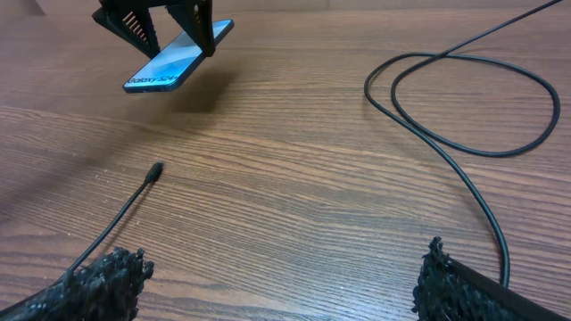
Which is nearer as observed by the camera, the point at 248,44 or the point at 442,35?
the point at 442,35

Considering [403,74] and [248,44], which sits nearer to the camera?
[403,74]

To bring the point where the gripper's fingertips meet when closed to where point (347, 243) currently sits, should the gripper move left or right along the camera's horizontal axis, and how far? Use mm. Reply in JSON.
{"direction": "right", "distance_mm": 53}

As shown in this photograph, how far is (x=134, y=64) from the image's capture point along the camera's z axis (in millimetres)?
517

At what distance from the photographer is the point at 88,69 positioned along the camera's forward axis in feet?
1.734

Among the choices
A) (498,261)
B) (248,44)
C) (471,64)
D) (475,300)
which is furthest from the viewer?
(248,44)

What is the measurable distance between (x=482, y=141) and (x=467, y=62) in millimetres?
154

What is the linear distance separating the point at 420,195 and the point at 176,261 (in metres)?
0.220

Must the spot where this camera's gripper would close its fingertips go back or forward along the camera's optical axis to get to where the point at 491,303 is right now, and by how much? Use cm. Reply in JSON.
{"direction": "back", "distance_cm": 3.0}

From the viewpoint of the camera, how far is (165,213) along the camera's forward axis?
0.280 m

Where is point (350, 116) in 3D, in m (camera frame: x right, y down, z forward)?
(0.079, -0.051, 0.342)

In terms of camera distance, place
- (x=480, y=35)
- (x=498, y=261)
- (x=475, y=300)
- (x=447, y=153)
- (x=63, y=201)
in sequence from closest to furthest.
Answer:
(x=475, y=300)
(x=498, y=261)
(x=447, y=153)
(x=63, y=201)
(x=480, y=35)

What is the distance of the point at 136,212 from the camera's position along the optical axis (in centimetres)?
28.6

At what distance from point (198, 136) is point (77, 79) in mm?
323

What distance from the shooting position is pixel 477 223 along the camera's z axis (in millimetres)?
232

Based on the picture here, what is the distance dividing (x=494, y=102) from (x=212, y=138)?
32.6 centimetres

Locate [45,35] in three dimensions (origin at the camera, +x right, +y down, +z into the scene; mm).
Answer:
(-577, -302, 698)

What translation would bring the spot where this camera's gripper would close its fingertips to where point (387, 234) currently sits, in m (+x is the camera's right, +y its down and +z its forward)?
(0.086, 0.026, 0.142)

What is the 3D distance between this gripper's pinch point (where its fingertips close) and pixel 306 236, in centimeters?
15.4

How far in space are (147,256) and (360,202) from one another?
0.194 m

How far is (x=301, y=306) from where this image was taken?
0.208 meters

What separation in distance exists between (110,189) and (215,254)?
0.155 m

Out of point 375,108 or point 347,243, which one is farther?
point 375,108

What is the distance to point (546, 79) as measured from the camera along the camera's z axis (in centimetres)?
34.0

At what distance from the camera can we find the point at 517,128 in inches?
11.58

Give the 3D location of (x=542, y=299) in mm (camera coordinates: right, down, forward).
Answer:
(172, 93, 191)

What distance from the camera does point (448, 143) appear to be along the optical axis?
0.292m
